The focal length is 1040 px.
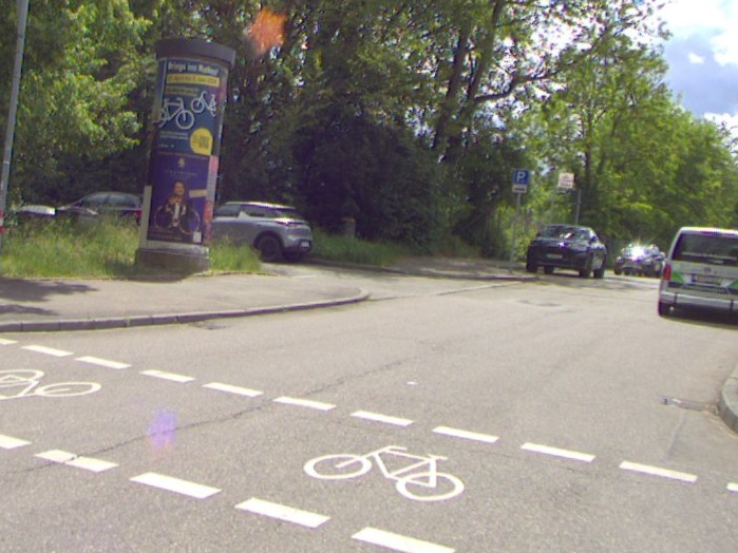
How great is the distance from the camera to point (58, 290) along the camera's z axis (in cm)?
1447

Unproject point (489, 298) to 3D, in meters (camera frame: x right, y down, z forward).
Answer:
(2.52, 0.44, 23.76)

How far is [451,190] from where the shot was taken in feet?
131

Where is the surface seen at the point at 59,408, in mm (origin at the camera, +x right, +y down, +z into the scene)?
(-2371, 987, 7754)

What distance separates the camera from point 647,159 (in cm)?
7345

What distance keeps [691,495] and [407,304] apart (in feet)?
40.1

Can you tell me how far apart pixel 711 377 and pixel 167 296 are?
7370 mm

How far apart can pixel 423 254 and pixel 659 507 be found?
95.0 ft

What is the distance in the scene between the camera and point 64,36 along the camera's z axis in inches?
505

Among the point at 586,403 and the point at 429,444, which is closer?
the point at 429,444

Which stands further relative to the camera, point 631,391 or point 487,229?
point 487,229

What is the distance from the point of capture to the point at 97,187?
3579cm

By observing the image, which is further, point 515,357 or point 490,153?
point 490,153

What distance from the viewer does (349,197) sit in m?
36.3

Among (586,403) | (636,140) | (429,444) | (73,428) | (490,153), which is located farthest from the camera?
(636,140)

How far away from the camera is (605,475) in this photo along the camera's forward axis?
7.88 meters

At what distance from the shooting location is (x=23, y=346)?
33.6 ft

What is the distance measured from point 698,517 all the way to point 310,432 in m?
2.67

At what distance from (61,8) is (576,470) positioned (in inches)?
366

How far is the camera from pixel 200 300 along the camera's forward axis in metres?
15.5

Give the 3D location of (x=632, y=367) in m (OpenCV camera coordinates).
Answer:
(3.17, 1.09, 13.81)

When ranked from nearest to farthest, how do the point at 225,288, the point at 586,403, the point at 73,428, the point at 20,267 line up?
the point at 73,428, the point at 586,403, the point at 20,267, the point at 225,288

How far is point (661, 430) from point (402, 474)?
370cm
